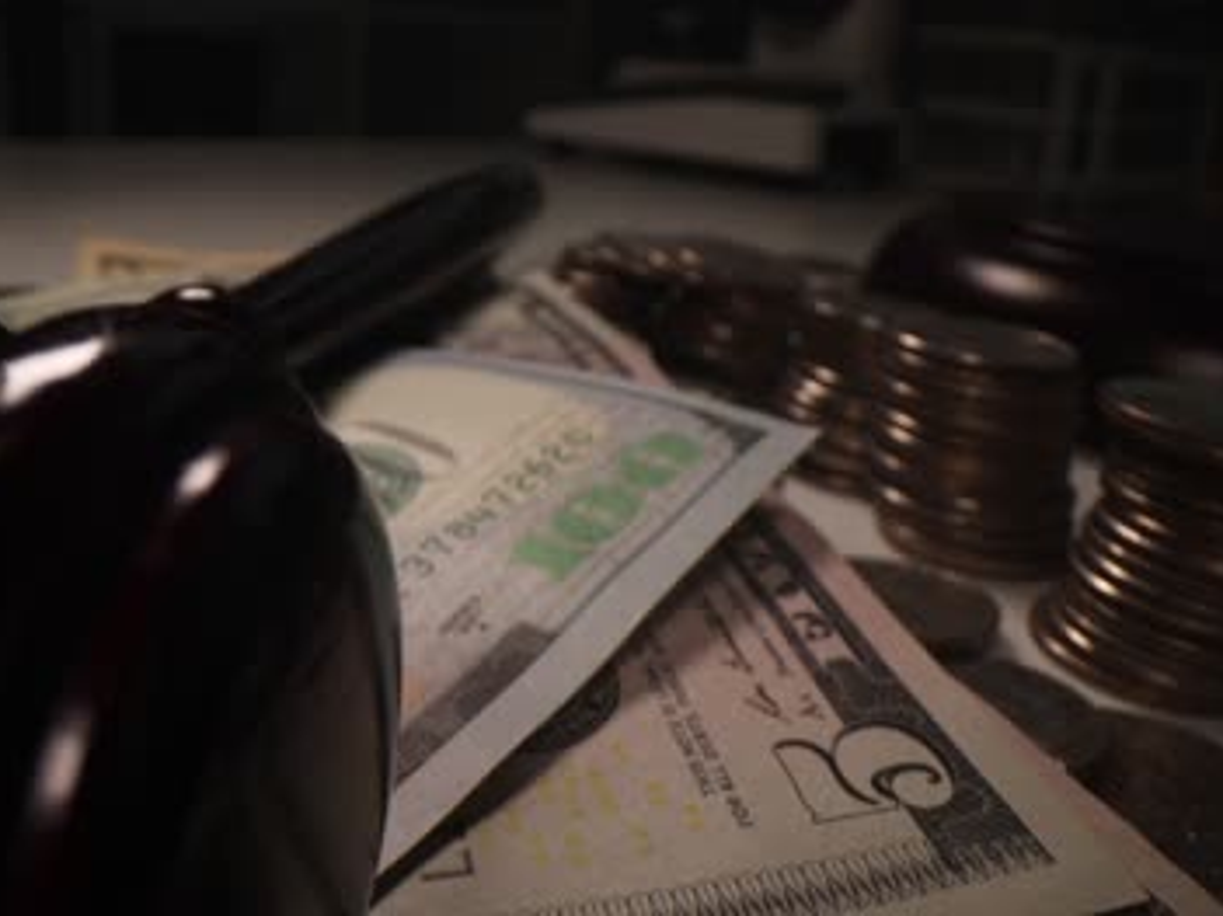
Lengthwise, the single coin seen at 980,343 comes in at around 0.9 inches.
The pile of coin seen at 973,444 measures 1.1 inches across.
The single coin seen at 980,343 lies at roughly 9.1 inches from the camera.
